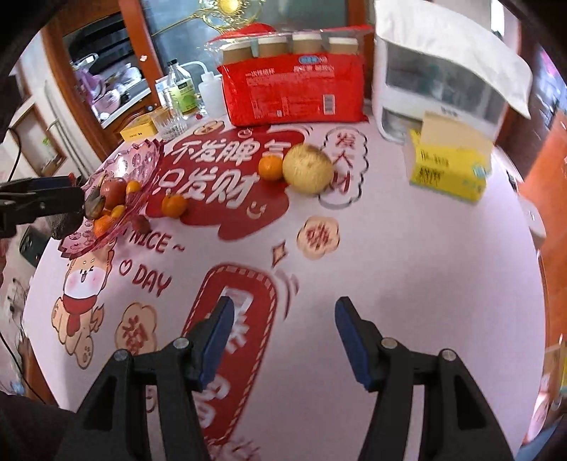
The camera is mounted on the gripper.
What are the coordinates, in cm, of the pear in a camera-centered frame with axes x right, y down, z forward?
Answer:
(2.8, -9.0, 24.9)
